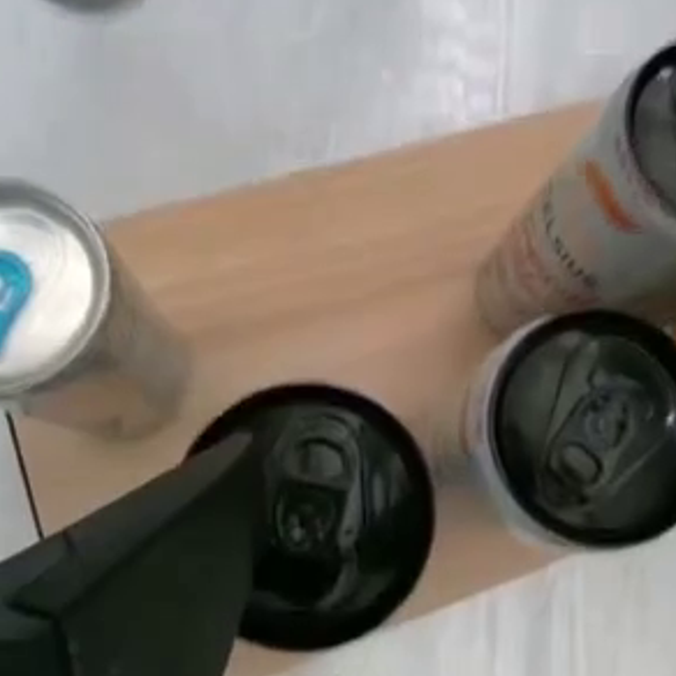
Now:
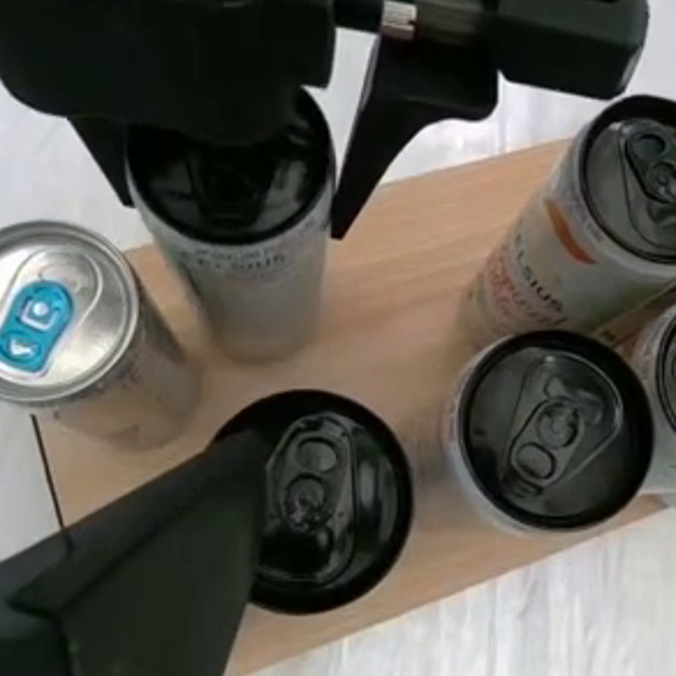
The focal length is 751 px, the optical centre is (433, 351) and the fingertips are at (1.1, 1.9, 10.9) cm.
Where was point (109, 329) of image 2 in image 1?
[76, 309]
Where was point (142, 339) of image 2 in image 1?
[116, 319]
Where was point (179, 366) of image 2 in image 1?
[163, 351]
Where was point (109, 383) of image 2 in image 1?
[80, 370]
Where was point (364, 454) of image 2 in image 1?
[375, 458]
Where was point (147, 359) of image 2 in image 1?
[123, 343]
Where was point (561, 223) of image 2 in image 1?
[601, 186]
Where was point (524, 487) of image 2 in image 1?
[564, 494]
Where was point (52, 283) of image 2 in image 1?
[6, 253]
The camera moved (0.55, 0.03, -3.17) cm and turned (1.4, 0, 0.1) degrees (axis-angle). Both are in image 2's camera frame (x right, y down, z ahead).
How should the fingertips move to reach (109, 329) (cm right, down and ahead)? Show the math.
Same point in image 1: (76, 309)
Lens distortion: small
With the camera's turn undone = (76, 309) rotated by (-1.4, 0, -0.1) degrees = (76, 328)
Parallax in x = 76 − 109 = -33 px
Pixels from centre = 76 − 433 = -357 px
Depth = (focal length × move right − pixels from centre × move ahead) ÷ parallax = (751 × 0.55 − (-357) × (-3.17)) ÷ (-33) = (413.05 − 1131.69) ÷ (-33) = -718.64 ÷ (-33) = 21.8 cm
Right of the camera = (x − centre x) × depth ÷ focal length = (109 − 433) × 21.8 ÷ 751 = -9.4 cm
Down from the camera = (y − centre y) × depth ÷ focal length = (329 − 351) × 21.8 ÷ 751 = -0.6 cm
From the fingertips = (right, down, depth) − fingertips = (-9.4, -0.6, 21.8) − (1.1, 1.9, 10.9) = (-10.5, -2.5, 10.9) cm
Between the fingers? no
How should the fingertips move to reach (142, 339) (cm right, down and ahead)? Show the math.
Same point in image 1: (116, 319)
Lens distortion: small
With the camera's turn undone = (116, 319) rotated by (-1.4, 0, -0.1) degrees = (116, 338)
Parallax in x = 116 − 142 = -26 px
Pixels from centre = 116 − 433 = -317 px
Depth = (focal length × move right − pixels from centre × move ahead) ÷ parallax = (751 × 0.55 − (-317) × (-3.17)) ÷ (-26) = (413.05 − 1004.89) ÷ (-26) = -591.84 ÷ (-26) = 22.8 cm
Right of the camera = (x − centre x) × depth ÷ focal length = (142 − 433) × 22.8 ÷ 751 = -8.8 cm
Down from the camera = (y − centre y) × depth ÷ focal length = (339 − 351) × 22.8 ÷ 751 = -0.4 cm
From the fingertips = (right, down, depth) − fingertips = (-8.8, -0.4, 22.8) − (1.1, 1.9, 10.9) = (-9.9, -2.3, 11.9) cm
Between the fingers? no
